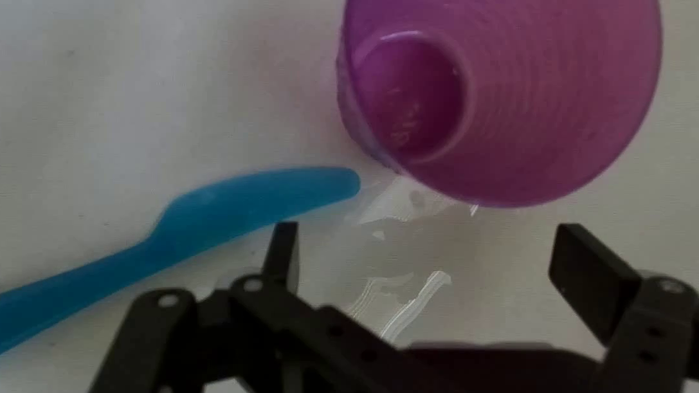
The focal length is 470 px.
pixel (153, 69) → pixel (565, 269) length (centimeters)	15.8
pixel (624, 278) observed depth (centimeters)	12.7
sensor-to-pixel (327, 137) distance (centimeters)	18.6
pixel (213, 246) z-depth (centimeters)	17.8
